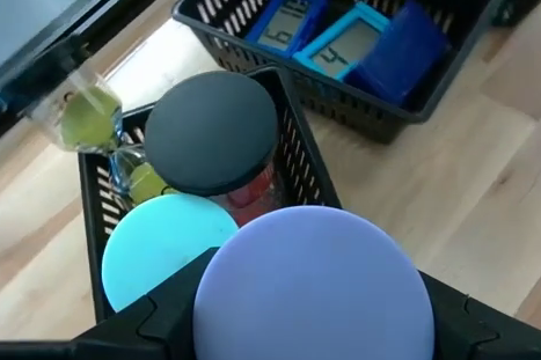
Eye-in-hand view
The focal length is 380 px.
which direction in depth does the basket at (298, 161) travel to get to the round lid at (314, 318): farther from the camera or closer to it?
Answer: Closer.
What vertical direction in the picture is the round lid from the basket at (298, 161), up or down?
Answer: Down.
